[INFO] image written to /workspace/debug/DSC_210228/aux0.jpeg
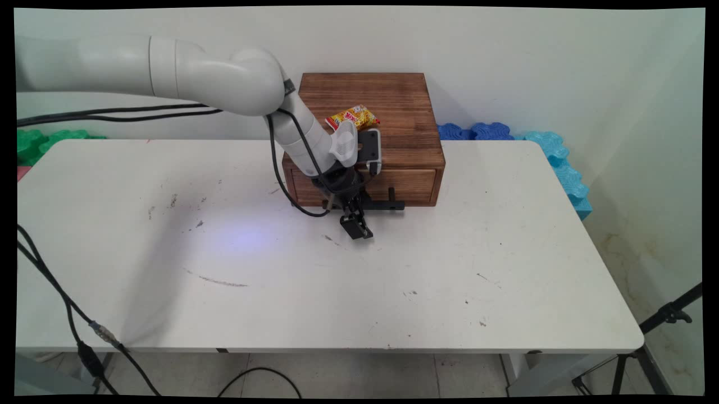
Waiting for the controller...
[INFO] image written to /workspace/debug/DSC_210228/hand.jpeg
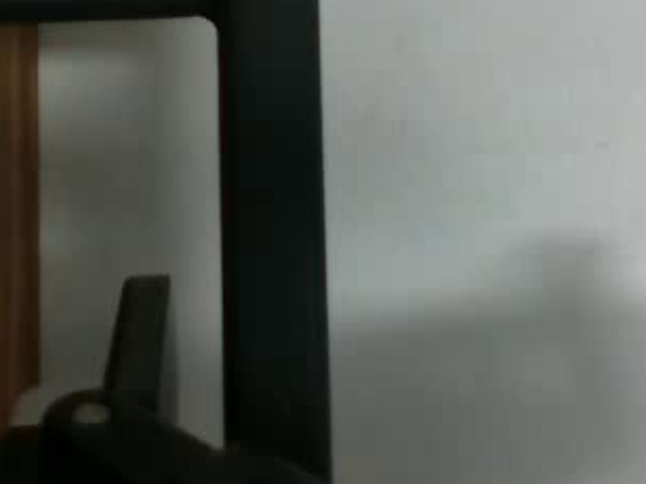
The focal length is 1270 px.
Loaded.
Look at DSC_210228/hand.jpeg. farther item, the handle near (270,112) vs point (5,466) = handle near (270,112)
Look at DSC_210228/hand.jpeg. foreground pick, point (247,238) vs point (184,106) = point (247,238)
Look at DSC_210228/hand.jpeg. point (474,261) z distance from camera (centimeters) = 23.2
